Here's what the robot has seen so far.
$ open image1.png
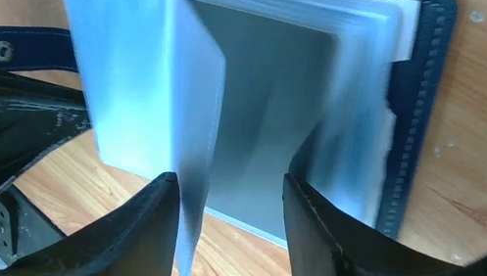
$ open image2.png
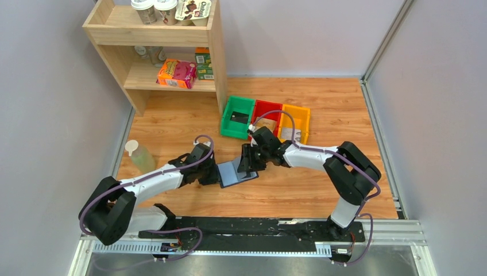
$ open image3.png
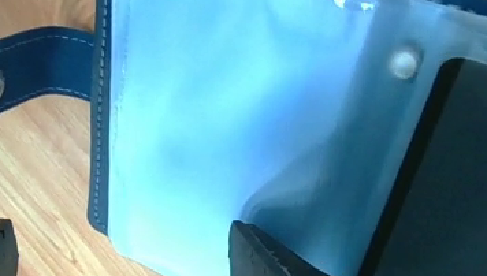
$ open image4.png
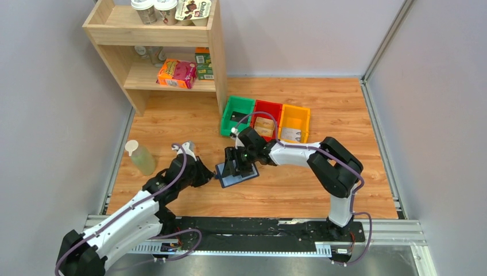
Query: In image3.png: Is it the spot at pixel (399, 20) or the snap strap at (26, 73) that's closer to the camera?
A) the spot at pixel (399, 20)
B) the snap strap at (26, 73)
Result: A
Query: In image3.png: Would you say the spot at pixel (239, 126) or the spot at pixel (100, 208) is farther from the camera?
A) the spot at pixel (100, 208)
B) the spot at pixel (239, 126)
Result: A
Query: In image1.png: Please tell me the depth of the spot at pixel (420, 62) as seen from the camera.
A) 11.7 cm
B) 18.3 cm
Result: A
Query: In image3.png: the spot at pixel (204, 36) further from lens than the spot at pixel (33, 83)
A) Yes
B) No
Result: B
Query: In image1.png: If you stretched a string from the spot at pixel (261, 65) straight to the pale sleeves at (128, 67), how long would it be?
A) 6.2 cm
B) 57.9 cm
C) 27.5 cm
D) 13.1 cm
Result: A
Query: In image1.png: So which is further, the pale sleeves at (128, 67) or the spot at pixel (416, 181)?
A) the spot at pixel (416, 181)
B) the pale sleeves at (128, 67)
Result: B
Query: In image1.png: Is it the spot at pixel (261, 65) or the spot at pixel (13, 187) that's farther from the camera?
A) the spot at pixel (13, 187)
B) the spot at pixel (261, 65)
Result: A
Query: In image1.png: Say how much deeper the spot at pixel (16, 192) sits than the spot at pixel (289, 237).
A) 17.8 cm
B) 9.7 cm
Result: A
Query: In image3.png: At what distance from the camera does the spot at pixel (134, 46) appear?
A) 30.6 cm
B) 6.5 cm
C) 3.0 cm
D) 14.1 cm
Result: D
